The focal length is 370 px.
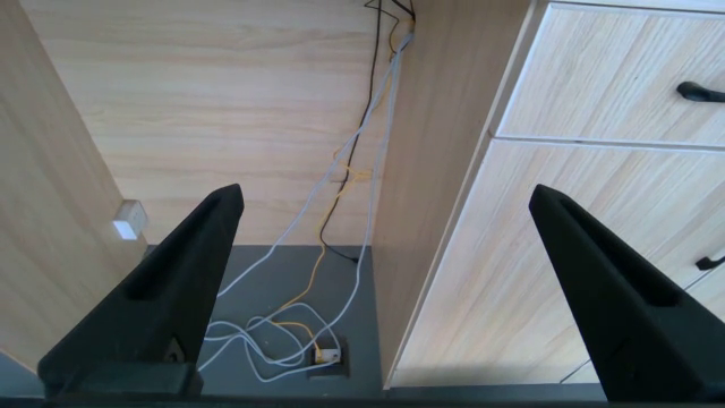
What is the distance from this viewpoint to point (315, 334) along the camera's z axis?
3.541 ft

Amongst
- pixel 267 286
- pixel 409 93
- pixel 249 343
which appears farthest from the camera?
pixel 267 286

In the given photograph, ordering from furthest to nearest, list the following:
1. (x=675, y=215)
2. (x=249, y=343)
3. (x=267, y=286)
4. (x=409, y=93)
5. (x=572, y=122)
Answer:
1. (x=267, y=286)
2. (x=249, y=343)
3. (x=409, y=93)
4. (x=675, y=215)
5. (x=572, y=122)

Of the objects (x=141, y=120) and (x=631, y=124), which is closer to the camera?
(x=631, y=124)

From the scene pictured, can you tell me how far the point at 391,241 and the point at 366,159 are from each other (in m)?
0.243

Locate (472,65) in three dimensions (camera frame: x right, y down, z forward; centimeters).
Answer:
(12.2, -17.2, 43.0)

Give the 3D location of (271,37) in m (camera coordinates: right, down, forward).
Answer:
(-0.190, -0.370, 0.784)

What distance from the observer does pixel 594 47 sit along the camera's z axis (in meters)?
0.314

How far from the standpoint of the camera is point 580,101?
0.350m

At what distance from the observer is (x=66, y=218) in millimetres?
856

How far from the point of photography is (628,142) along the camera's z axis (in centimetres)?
38.7

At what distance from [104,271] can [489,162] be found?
101.9cm

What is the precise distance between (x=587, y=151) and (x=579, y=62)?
4.15 inches

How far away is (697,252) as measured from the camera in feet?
1.757

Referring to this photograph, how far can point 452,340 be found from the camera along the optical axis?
28.79 inches

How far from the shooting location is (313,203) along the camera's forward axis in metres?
1.122

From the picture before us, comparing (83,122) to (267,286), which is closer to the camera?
(83,122)

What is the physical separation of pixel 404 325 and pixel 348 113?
497 mm

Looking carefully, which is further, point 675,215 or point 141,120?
point 141,120

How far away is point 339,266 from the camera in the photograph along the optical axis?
121.0 cm

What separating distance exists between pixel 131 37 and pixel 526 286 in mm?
877

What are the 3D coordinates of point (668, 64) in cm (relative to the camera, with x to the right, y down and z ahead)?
(25.8, -13.2, 32.8)

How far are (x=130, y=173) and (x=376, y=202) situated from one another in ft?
2.193
